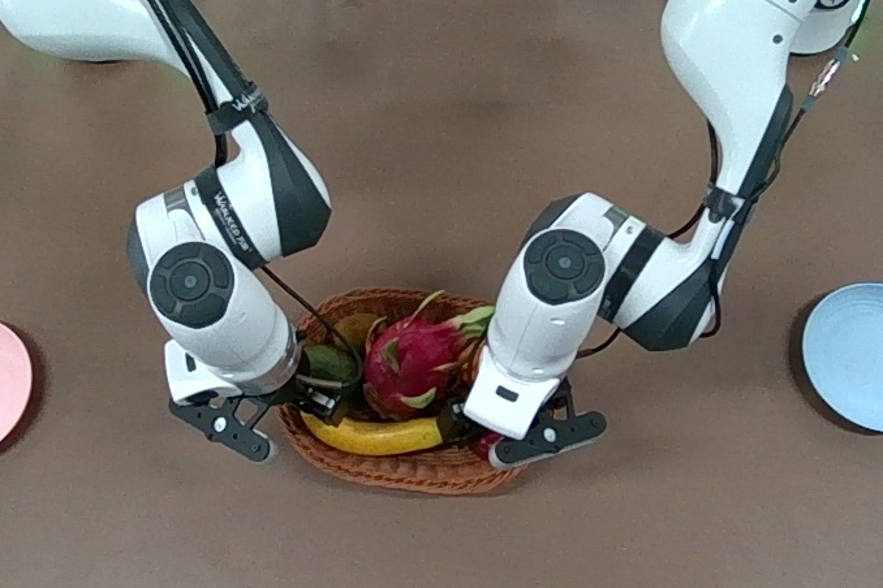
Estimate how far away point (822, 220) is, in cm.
118.3
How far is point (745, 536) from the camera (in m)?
1.032
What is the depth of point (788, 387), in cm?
110.0
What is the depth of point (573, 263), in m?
0.710
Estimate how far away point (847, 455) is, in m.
1.067
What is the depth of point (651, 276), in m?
0.762
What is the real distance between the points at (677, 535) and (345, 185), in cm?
64.2
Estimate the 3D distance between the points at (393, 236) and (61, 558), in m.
0.584
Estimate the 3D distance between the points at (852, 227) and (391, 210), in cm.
63.5
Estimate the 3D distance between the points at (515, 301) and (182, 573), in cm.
58.2
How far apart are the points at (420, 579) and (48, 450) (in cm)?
49.8
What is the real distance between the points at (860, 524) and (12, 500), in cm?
104.2
